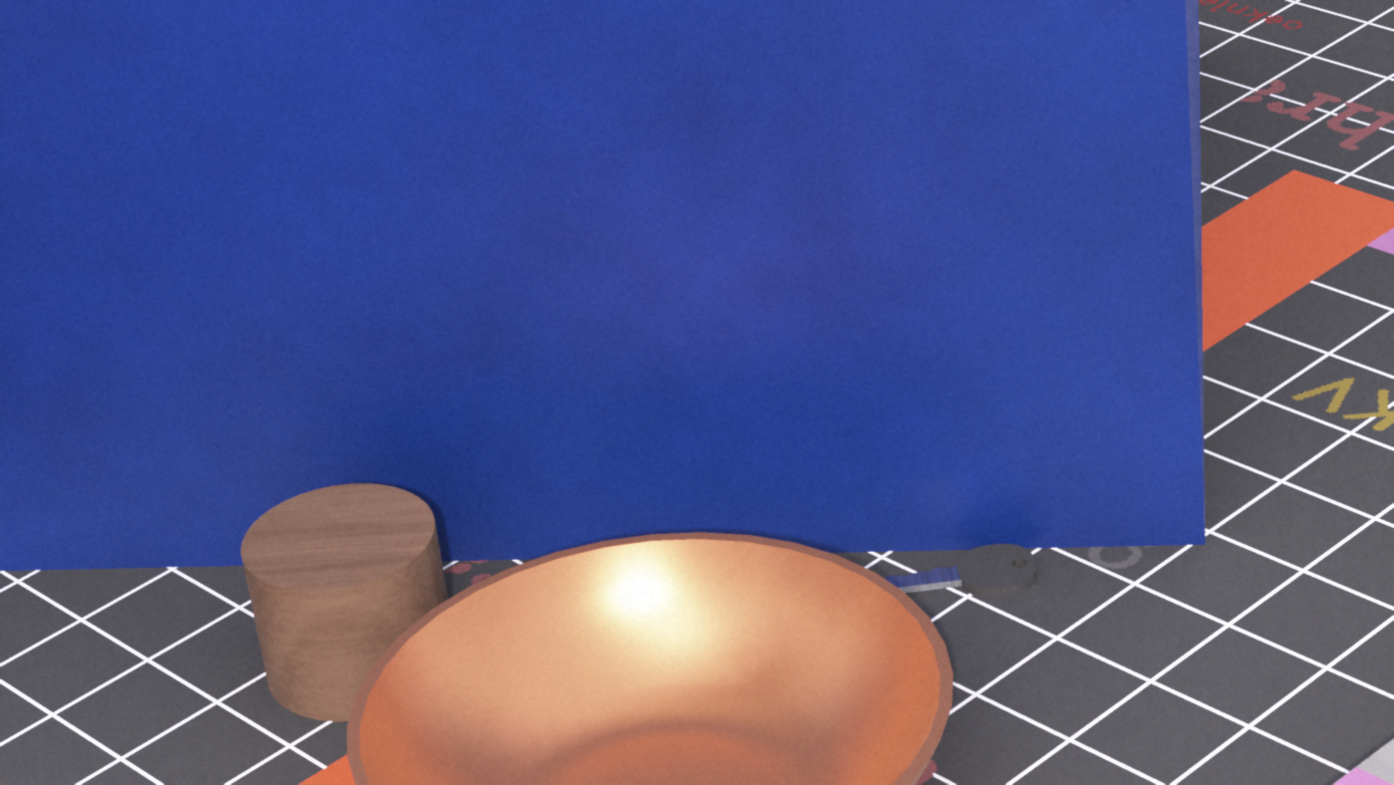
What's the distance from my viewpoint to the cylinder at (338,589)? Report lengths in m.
0.825 m
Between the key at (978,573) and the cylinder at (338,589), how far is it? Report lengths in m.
0.163 m
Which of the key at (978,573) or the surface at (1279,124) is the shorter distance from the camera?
The key at (978,573)
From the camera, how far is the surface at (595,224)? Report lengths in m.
0.845 m
